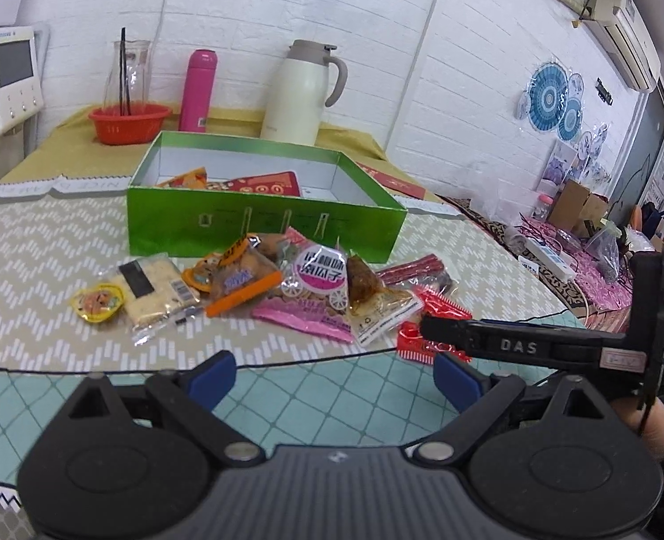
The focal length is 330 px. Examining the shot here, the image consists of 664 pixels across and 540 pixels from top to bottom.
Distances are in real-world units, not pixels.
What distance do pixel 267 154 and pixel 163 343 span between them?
1.112ft

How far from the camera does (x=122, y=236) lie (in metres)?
0.291

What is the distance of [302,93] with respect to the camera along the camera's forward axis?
64.1cm

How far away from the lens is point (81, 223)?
28.7 cm

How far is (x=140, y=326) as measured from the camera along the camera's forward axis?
8.19 inches

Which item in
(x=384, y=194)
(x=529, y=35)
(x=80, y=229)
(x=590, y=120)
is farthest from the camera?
(x=590, y=120)

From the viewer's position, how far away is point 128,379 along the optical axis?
174 mm

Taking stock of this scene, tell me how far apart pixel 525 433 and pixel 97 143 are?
0.729 meters

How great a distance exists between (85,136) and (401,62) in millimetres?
817

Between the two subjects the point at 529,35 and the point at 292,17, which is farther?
the point at 529,35

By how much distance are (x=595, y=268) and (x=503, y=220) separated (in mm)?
524

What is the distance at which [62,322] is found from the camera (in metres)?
0.185

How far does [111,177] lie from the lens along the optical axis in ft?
1.280

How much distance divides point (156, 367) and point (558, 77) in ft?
5.123

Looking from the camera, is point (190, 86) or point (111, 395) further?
point (190, 86)

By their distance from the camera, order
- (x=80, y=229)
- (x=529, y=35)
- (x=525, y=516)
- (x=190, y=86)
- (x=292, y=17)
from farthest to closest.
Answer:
(x=529, y=35)
(x=292, y=17)
(x=190, y=86)
(x=80, y=229)
(x=525, y=516)

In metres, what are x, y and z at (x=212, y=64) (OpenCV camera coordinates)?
(-0.251, -0.429, 0.561)

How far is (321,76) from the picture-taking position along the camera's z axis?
2.084 feet

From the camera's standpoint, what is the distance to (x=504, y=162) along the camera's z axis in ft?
3.699

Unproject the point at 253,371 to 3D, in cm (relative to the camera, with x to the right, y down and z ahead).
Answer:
(-5.4, 6.8, 21.3)

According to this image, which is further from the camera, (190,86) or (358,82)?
(358,82)

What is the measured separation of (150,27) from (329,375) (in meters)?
0.790

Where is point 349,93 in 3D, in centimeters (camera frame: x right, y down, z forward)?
(4.5, -46.9, 79.2)
